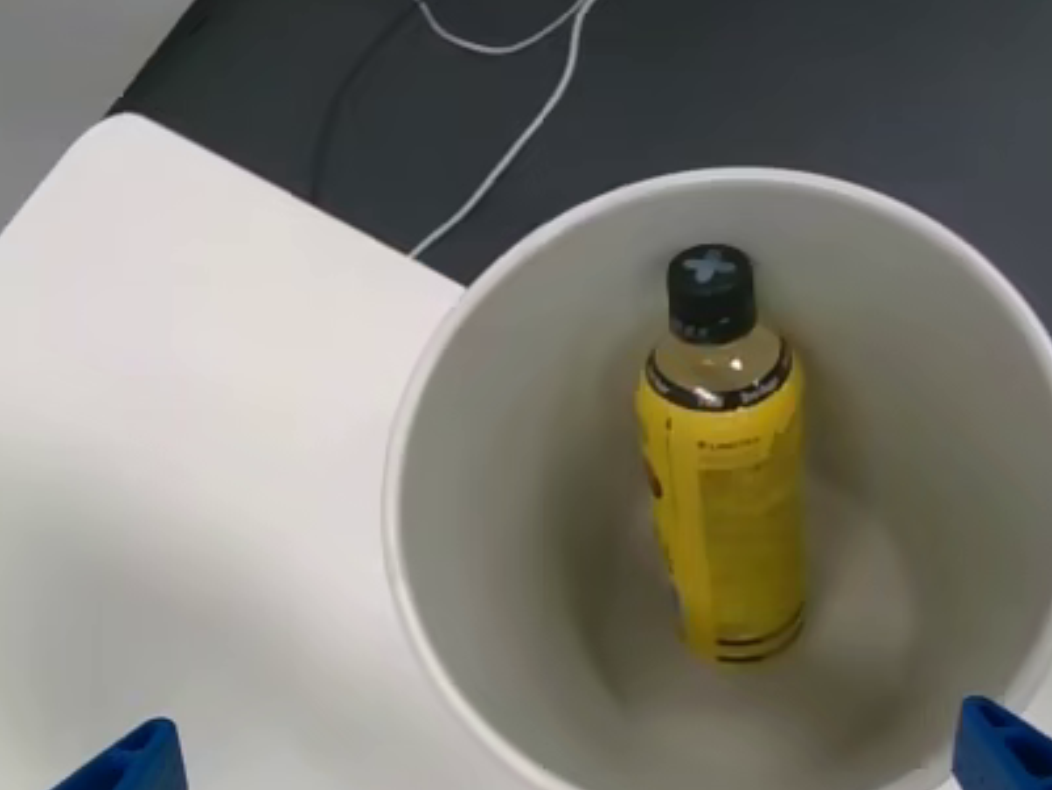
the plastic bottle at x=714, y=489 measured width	61 millimetres
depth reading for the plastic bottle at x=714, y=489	388 millimetres
